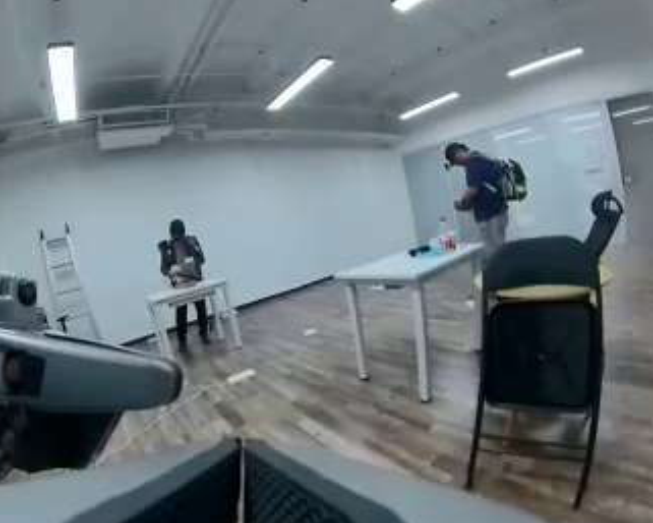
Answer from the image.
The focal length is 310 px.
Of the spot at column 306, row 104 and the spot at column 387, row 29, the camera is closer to the spot at column 387, row 29.
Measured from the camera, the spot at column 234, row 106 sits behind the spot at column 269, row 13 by 1.09 meters.
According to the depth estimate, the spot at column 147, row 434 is 1.58 meters from the camera.
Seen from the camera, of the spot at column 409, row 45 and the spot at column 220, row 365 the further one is the spot at column 409, row 45.
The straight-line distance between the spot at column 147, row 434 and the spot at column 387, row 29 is 5.59 meters.
